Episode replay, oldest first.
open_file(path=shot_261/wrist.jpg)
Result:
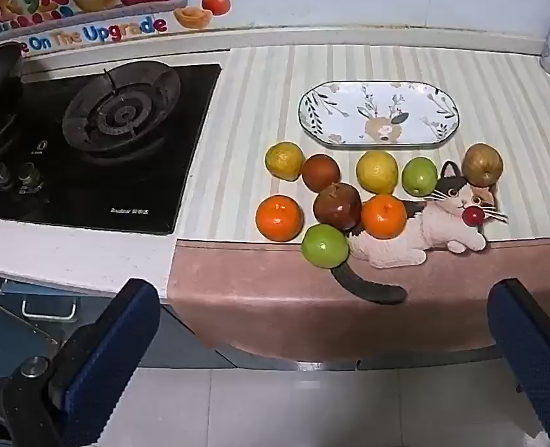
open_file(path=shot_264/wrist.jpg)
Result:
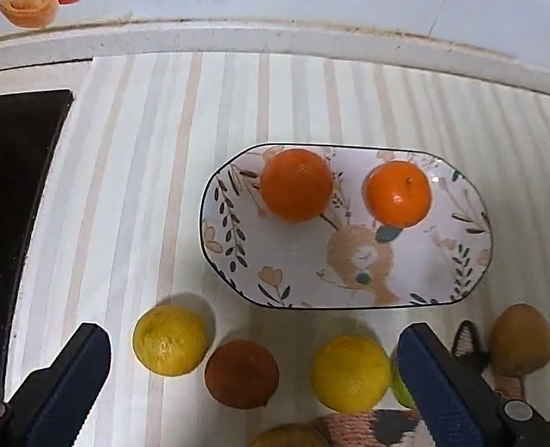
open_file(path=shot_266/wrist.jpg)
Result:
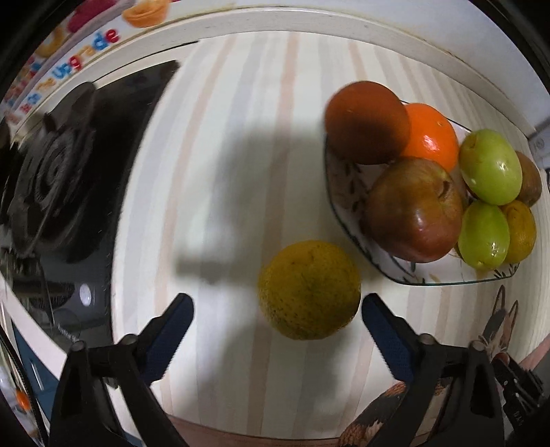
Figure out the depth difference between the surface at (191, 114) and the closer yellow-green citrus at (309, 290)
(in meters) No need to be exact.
0.08 m
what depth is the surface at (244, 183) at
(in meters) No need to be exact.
0.16 m
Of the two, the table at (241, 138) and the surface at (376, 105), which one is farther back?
The table at (241, 138)
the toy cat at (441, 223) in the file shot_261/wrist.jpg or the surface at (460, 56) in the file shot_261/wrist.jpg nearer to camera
The toy cat at (441, 223) in the file shot_261/wrist.jpg
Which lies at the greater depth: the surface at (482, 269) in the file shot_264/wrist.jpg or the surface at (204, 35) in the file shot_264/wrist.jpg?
The surface at (204, 35) in the file shot_264/wrist.jpg
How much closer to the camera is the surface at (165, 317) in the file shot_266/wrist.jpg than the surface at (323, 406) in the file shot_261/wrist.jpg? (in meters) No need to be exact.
1.07 m
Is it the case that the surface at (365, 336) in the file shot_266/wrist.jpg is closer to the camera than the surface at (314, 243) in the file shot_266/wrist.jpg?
No
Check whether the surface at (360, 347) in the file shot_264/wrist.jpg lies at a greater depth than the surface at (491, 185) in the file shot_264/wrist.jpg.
No
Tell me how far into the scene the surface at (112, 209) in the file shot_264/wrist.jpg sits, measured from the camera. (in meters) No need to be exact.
0.37 m
